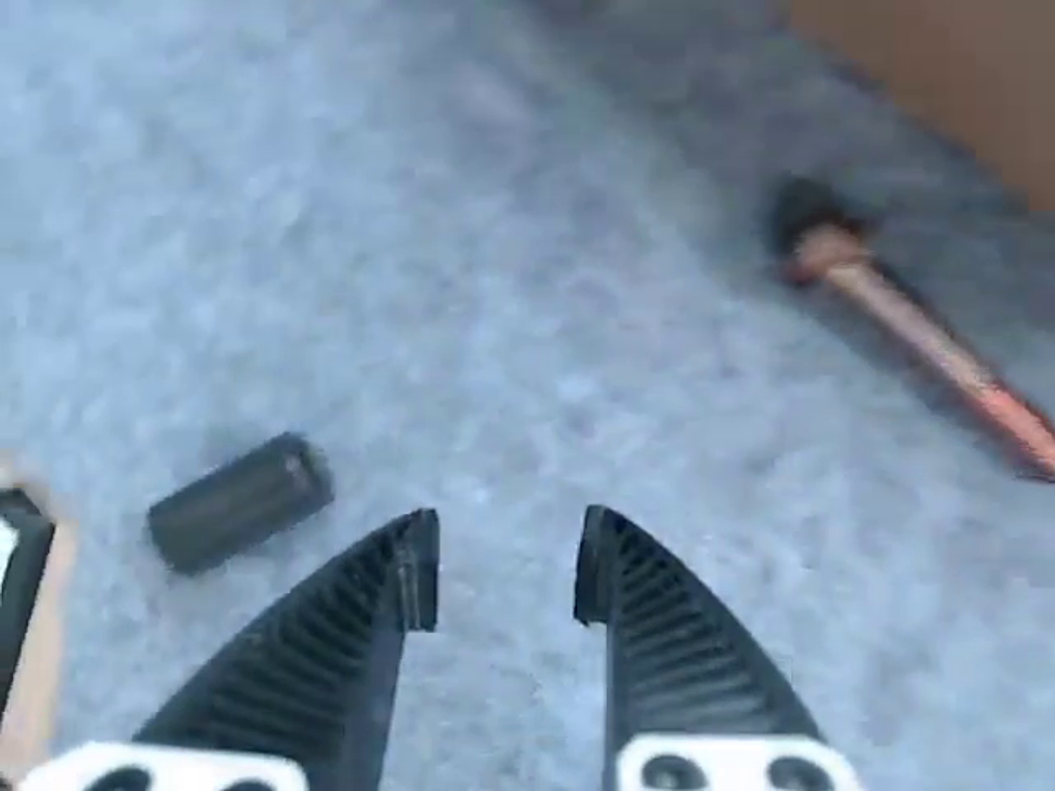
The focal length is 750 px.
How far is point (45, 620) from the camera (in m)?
0.17
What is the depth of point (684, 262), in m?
0.16
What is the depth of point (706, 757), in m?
0.07
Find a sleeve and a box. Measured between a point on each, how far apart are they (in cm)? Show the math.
Sleeve: pixel (239, 500), depth ≈ 14.9 cm
Box: pixel (940, 66), depth ≈ 13.6 cm
Gap in the image plane ≈ 15.4 cm
Depth gap = 14.9 - 13.6 = 1.3 cm
Straight-line distance = sqrt(gap in the image plane^2 + depth gap^2) = sqrt(15.4^2 + 1.3^2) = 15.5 cm
